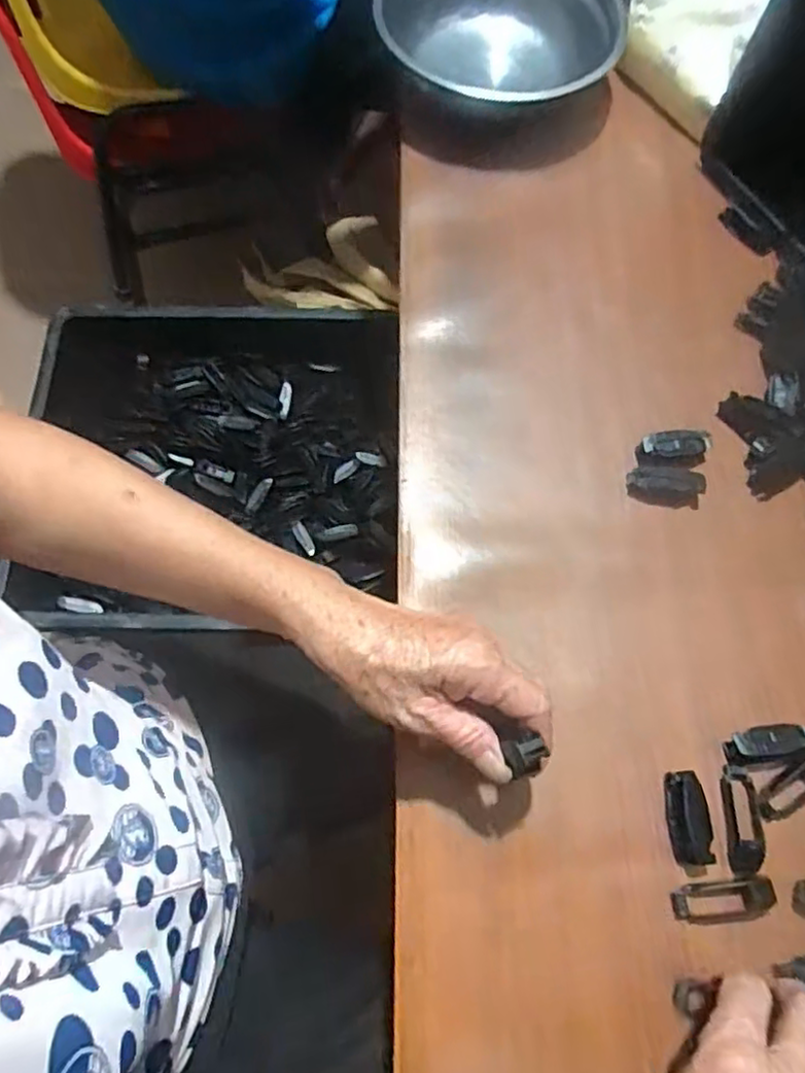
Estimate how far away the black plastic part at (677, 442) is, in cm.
46.0
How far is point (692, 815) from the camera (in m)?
0.364
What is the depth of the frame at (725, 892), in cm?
36.1
